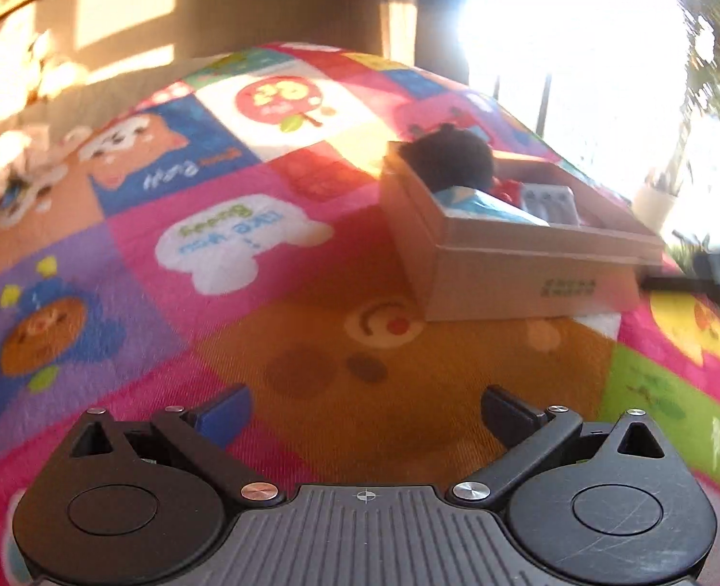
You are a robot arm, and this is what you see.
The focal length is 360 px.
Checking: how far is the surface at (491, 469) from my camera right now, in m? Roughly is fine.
0.07
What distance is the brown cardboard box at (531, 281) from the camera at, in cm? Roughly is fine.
21
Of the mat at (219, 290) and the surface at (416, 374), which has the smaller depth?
surface at (416, 374)
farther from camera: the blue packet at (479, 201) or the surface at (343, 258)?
surface at (343, 258)
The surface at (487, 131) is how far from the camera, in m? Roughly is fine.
0.56
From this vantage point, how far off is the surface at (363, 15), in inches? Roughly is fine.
37
